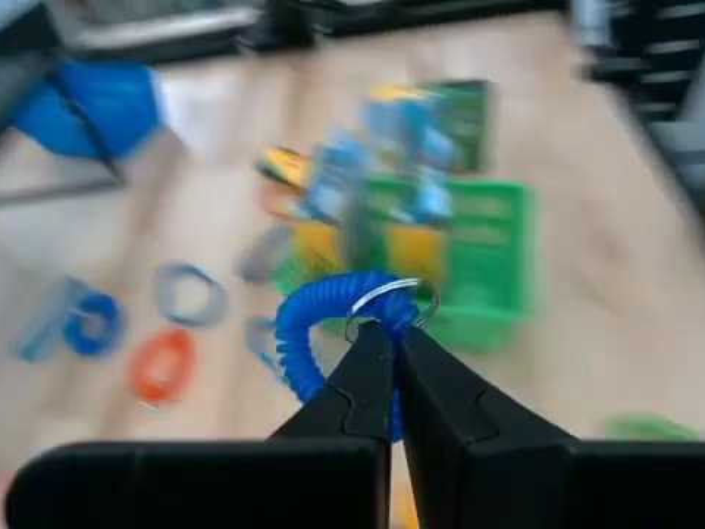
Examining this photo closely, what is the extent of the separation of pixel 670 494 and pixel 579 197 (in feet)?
1.28

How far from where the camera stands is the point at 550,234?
364 millimetres

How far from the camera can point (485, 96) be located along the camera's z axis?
375 millimetres

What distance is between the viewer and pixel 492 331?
0.28 metres

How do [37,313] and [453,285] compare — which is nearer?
[453,285]

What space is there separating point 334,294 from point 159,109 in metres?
0.54

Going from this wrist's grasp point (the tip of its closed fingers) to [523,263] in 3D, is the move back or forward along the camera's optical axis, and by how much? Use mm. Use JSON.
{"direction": "forward", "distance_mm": 169}

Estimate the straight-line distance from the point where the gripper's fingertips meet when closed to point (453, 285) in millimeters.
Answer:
241

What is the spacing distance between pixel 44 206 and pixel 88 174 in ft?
0.19

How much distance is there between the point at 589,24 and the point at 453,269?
392 millimetres

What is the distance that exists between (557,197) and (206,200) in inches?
12.49

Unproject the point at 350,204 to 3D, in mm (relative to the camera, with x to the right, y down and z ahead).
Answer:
(-1, -36, 287)

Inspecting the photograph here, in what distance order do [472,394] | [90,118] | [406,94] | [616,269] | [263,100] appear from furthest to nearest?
[263,100]
[90,118]
[406,94]
[616,269]
[472,394]

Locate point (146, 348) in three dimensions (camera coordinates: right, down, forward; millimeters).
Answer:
(-153, 63, 351)

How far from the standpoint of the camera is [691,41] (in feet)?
2.06

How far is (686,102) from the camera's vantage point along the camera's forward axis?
2.253 feet

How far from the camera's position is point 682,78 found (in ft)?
2.17

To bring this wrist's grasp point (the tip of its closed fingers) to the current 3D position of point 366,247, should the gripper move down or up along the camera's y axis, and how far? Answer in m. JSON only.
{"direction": "up", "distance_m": 0.031}

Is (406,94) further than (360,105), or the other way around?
(360,105)

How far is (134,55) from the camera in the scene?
703 millimetres

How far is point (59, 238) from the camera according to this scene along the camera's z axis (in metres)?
0.46

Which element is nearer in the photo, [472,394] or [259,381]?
[472,394]

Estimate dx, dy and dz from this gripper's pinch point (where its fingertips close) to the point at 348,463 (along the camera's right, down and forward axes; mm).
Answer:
(-10, -5, -75)

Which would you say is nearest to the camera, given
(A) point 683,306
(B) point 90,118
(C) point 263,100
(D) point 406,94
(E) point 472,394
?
(E) point 472,394

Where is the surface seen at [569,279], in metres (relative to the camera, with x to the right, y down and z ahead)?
(0.152, 0.011, 0.333)

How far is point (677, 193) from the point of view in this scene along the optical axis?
37.1 centimetres
